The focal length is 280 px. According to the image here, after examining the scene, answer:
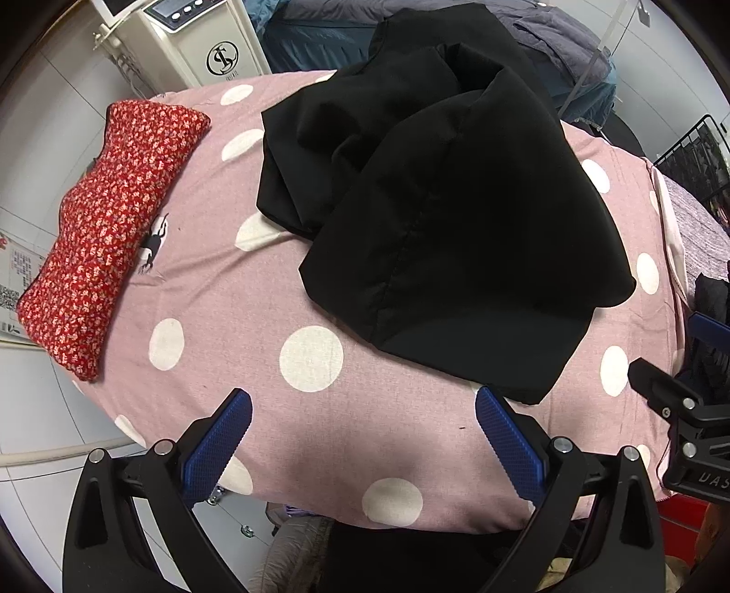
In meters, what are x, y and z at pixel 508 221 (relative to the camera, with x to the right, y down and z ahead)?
(0.095, -0.055, 0.160)

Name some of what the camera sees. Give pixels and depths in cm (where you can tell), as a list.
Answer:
- pink polka-dot bed (219, 292): 30.6 cm
- large black garment (447, 219): 16.7 cm
- white machine (200, 41)
- red floral pillow (105, 227)

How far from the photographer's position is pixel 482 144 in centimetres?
11.9

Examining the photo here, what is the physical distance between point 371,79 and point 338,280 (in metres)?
0.168

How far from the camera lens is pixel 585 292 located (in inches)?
8.39

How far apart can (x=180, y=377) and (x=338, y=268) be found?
0.248 m

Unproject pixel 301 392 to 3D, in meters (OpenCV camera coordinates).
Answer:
(-0.066, 0.092, 0.280)

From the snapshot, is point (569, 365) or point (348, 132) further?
point (569, 365)

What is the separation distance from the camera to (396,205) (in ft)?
0.547

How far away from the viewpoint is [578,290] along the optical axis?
212 millimetres

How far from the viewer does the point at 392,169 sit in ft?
0.495

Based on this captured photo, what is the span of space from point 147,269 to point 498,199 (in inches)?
17.18

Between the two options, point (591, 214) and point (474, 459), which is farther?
point (474, 459)

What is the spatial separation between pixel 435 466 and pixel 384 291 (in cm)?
19.5

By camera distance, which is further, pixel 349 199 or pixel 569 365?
pixel 569 365

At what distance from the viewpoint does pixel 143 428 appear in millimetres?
275

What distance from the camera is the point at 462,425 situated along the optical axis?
0.263 m

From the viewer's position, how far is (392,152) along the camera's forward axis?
145 millimetres
